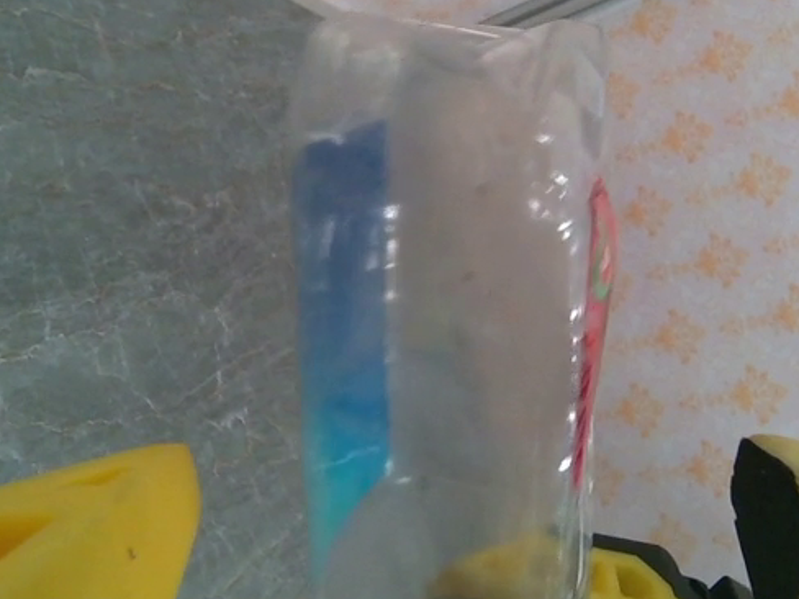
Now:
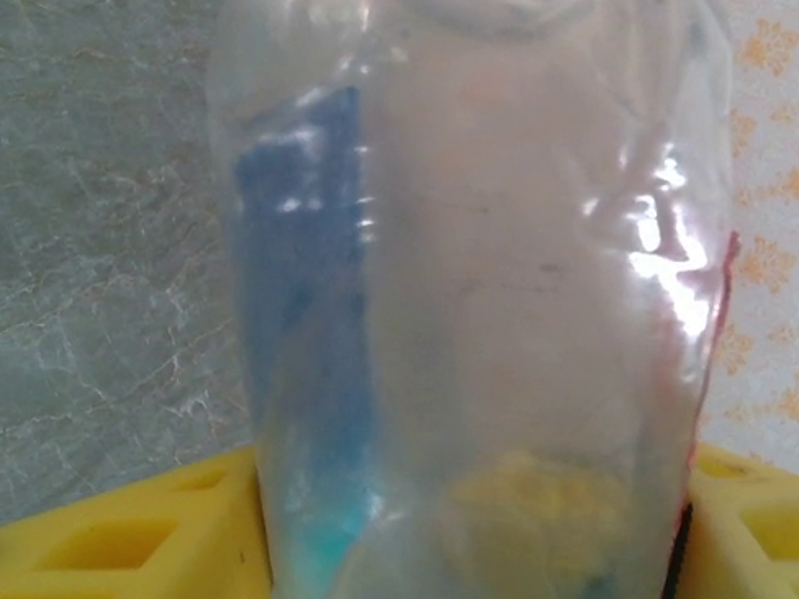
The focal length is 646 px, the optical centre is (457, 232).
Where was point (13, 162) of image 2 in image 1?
[87, 182]
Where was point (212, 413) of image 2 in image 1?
[250, 429]
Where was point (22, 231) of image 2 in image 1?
[90, 245]
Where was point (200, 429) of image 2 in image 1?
[238, 444]
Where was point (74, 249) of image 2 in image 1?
[134, 265]
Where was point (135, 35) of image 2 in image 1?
[200, 70]
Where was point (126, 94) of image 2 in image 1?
[189, 123]
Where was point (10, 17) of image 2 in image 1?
[93, 51]
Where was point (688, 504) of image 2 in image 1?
on the gripper
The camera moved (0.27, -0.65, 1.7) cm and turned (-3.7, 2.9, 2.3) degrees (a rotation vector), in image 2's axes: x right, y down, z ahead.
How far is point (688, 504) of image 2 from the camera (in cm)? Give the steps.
Match in image 1: it moves with the camera, so can't triangulate
Depth by eye ≈ 7.1 cm
